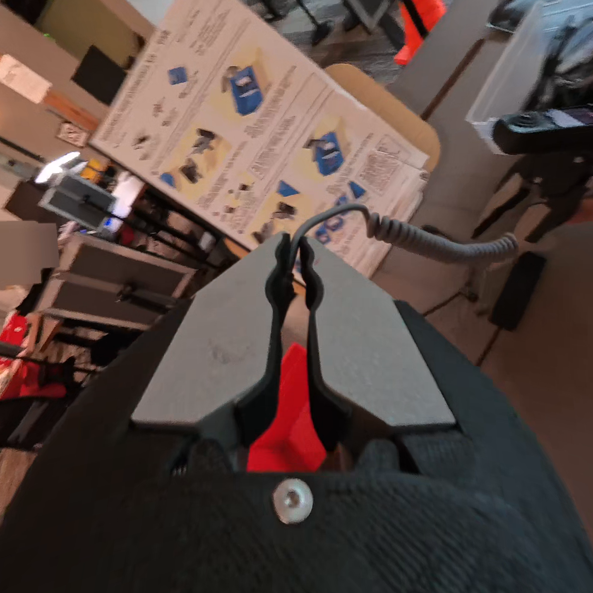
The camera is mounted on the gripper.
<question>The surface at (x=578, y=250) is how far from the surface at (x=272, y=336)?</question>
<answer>approximately 50.6 cm</answer>
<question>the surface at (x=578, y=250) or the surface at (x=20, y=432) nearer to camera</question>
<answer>the surface at (x=578, y=250)</answer>
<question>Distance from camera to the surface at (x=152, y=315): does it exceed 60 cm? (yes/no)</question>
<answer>yes</answer>
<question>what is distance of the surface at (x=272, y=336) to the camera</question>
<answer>approximately 8.5 cm</answer>
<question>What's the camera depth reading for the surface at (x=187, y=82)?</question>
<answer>approximately 45.9 cm</answer>
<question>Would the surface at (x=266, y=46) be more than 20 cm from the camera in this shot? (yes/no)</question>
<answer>yes</answer>
